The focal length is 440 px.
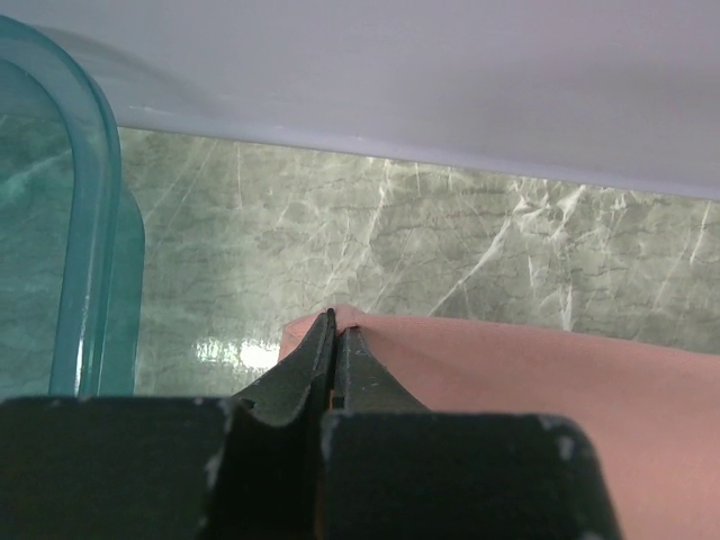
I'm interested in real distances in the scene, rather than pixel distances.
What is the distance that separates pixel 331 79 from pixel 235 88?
0.05 meters

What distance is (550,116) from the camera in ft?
0.64

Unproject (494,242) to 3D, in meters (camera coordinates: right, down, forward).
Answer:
(0.072, -0.016, 0.234)

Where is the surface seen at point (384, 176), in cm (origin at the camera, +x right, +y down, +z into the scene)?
(1.4, -5.3, 24.2)

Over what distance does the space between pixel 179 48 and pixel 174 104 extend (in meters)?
0.06

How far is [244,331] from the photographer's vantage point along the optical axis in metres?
0.23

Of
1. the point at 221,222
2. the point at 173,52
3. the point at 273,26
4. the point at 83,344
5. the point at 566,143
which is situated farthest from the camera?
the point at 221,222

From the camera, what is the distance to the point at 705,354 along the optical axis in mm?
199

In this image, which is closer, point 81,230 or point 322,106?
point 81,230

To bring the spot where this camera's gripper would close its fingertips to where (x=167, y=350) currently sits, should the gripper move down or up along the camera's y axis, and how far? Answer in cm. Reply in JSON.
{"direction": "down", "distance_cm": 2.2}

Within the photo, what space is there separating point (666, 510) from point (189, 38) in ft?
0.94

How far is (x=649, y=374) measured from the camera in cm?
19.1

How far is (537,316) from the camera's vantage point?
0.23 m

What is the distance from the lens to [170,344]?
8.95 inches

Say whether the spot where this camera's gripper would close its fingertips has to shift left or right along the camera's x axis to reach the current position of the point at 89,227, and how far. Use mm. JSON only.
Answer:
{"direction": "left", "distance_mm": 87}

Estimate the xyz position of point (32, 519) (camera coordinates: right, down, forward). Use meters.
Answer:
(-0.021, 0.016, 0.029)

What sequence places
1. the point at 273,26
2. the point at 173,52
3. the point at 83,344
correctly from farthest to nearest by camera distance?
the point at 173,52
the point at 273,26
the point at 83,344

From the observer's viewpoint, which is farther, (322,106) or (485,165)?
(485,165)

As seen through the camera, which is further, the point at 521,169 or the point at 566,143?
the point at 521,169

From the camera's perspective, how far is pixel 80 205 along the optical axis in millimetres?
152

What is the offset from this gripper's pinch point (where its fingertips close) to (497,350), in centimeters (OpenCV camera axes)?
(6.6, 1.6, 3.9)

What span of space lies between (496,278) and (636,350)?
70 millimetres

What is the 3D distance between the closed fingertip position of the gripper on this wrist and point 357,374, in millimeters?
57

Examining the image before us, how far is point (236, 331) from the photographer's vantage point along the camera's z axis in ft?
0.75

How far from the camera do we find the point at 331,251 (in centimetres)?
23.5

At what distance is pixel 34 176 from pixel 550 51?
269 mm

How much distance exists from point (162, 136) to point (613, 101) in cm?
22.8
